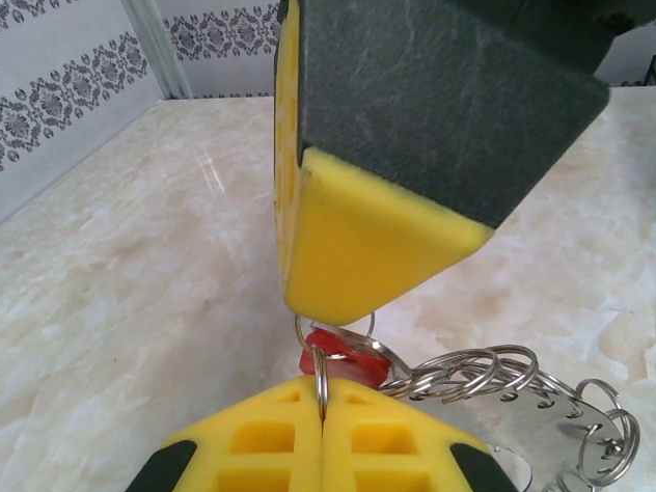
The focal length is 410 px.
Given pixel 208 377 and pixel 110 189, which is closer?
pixel 208 377

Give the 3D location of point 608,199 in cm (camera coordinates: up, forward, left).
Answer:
(3.7, 33.2, -22.7)

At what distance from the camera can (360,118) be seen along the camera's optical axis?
2.40 inches

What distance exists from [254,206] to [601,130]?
1.158 ft

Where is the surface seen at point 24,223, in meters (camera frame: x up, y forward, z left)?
(0.027, 0.476, 0.363)

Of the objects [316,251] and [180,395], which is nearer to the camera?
[316,251]

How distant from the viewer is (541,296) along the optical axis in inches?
10.92

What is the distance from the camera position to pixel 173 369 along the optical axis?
0.939ft

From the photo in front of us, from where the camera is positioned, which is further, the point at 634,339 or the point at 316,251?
the point at 634,339

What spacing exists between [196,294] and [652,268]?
0.336 metres

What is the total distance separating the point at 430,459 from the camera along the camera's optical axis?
0.198ft

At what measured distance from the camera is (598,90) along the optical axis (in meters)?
0.062

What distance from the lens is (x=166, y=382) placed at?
0.279 m

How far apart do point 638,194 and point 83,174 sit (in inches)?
24.44

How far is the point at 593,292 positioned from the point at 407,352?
0.131 metres

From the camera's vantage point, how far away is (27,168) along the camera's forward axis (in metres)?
0.544

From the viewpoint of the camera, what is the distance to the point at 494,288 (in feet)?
0.950
